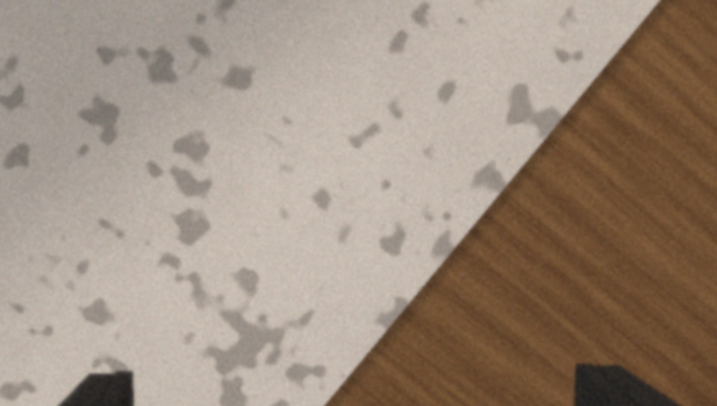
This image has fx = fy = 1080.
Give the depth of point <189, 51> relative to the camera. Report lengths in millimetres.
227mm
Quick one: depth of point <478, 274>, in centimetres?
24.3cm
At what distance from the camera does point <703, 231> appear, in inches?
9.8in
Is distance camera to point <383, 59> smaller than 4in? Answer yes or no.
no
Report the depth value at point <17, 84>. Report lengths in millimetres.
224mm
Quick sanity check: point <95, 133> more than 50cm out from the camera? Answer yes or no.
no
